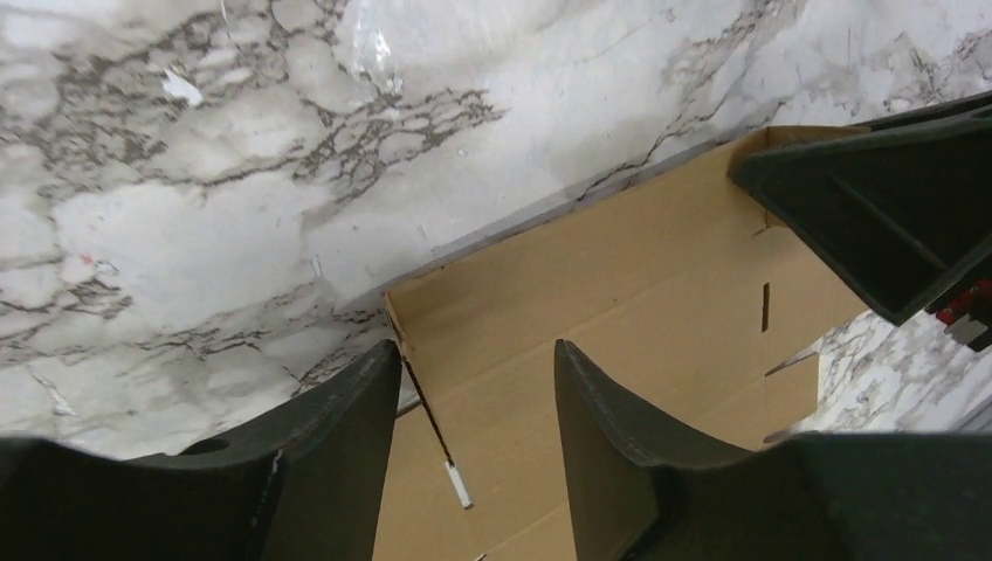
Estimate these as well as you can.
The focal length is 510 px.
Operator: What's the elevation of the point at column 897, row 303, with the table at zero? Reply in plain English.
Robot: Its height is 84 mm.
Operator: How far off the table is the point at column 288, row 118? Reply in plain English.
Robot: Its height is 0 mm.
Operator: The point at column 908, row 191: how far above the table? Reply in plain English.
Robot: It's 78 mm up.
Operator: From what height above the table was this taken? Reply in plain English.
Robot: It's 157 mm up.
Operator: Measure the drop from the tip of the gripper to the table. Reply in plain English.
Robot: The tips are 36 mm up.
